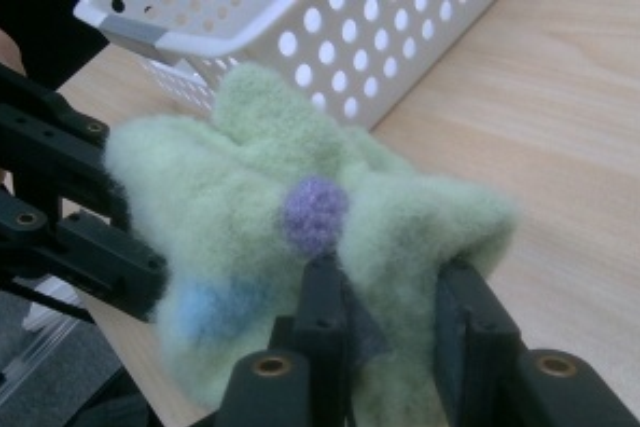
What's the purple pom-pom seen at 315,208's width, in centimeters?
1.2 centimeters
